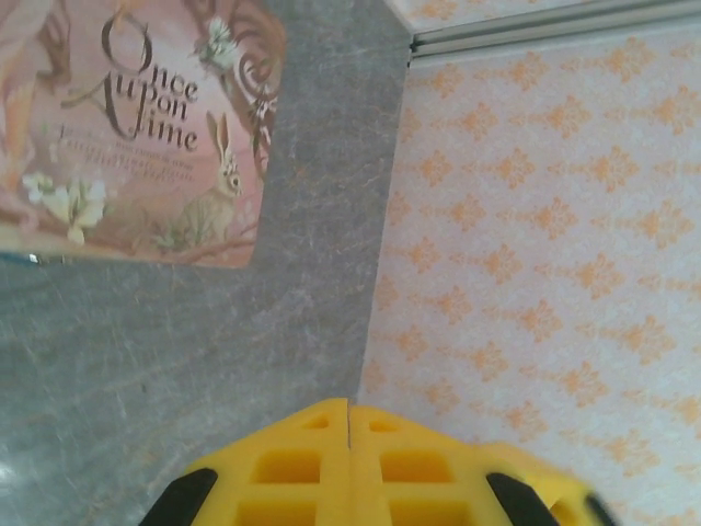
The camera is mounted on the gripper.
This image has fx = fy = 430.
The direct distance between pixel (446, 224) and the papered back wall at (548, 219) works out to 15 cm.
The camera's distance to the papered back wall at (548, 219) comes out to 60 cm.
The camera is separated from pixel (128, 434) by 34 cm.
Measured from the camera, pixel (493, 333) sits behind pixel (665, 213) by 10 cm.
Relative to the camera, pixel (360, 187) sits at a depth of 58 cm.
From the viewpoint of this photo, pixel (340, 359) is 59 cm away.
Of pixel (123, 237) and pixel (446, 224), the one with the larger depth is pixel (446, 224).
